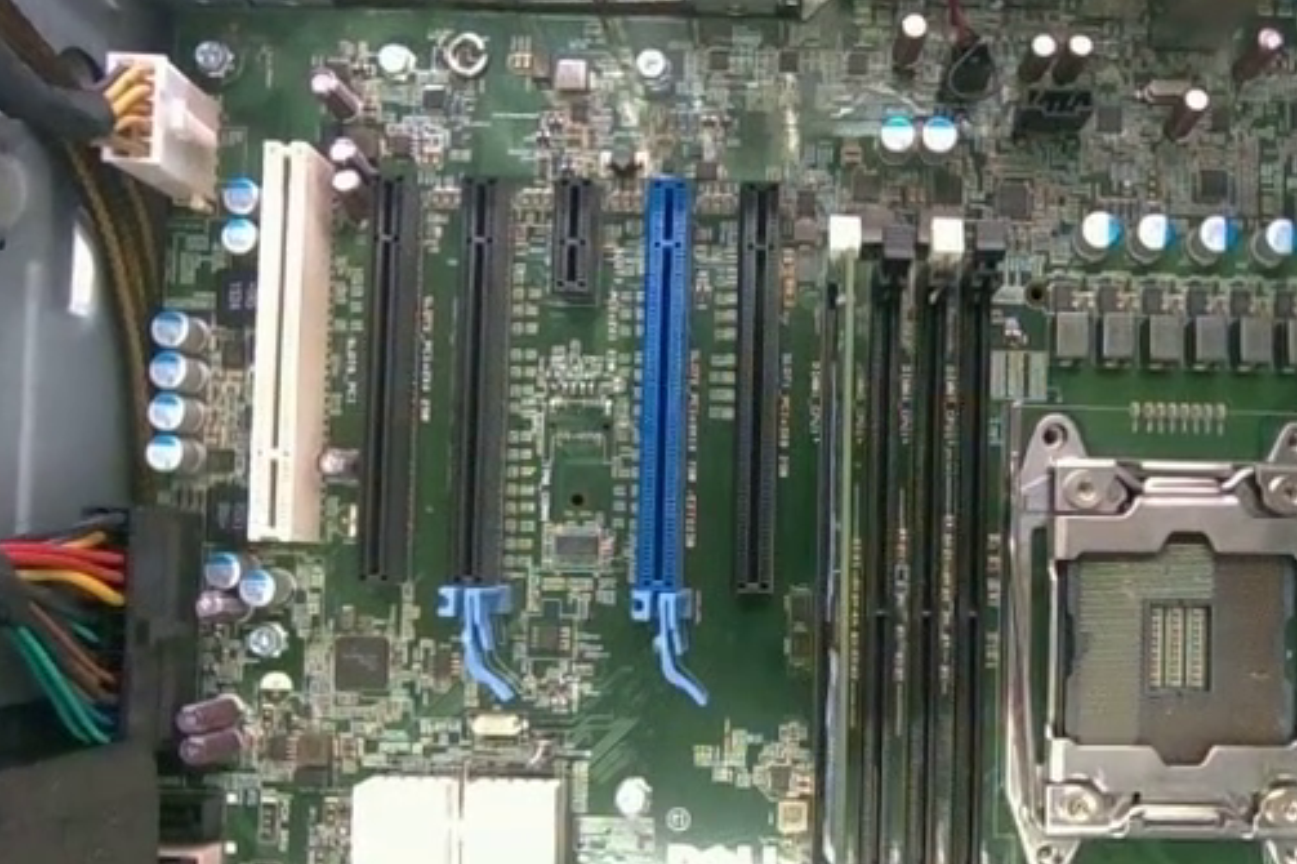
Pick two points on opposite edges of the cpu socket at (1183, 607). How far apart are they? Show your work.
Physical size ≈ 8.4 cm
Edge pixels: (1183, 462), (1183, 839)
Size in the image = 839 − 462 = 377 px
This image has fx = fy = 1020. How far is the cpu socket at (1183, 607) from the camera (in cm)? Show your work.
Distance = focal length × physical size / size in the image = 1020 × 8.4 / 377 = 22.7 cm
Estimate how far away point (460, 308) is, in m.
0.228
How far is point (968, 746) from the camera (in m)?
0.226
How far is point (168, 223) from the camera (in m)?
0.229
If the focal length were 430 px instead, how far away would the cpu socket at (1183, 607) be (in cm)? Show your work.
Distance = focal length × physical size / size in the image = 430 × 8.4 / 377 = 9.6 cm
